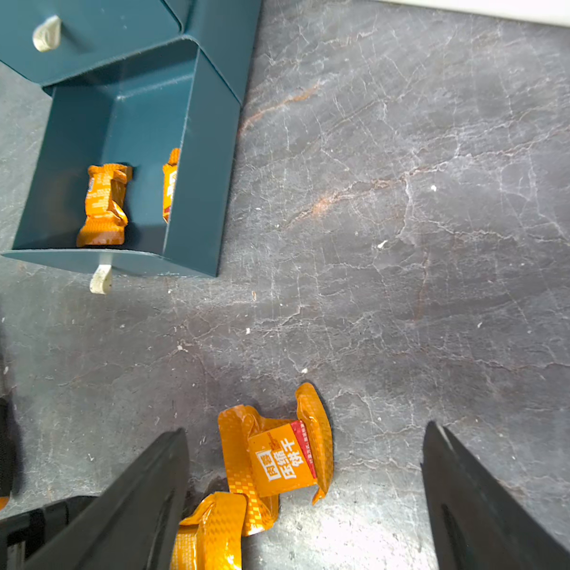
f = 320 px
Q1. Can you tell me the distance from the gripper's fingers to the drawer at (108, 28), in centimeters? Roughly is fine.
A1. 29 centimeters away.

